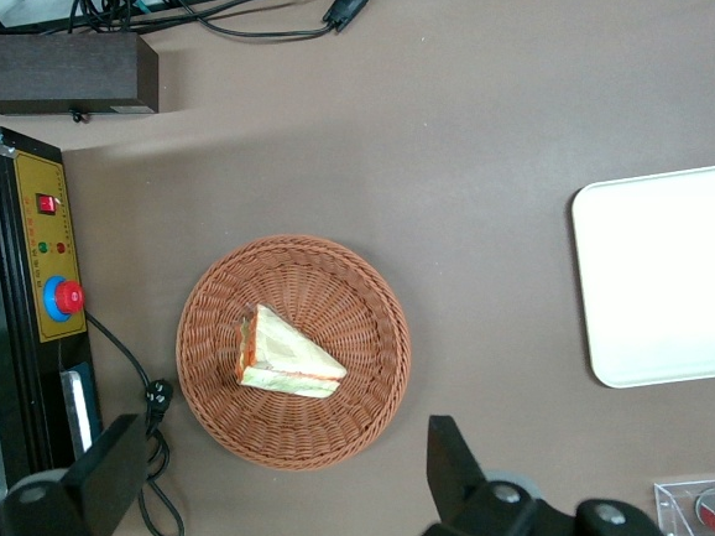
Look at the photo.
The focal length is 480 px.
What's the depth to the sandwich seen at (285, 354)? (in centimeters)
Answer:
About 55.1 centimeters.
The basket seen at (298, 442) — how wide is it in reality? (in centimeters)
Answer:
About 29.2 centimeters.
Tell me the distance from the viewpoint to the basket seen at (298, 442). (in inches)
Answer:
About 24.4 inches.
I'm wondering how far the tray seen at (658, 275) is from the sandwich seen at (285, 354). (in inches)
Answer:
About 19.1 inches.
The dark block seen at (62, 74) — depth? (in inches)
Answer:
About 23.4 inches.
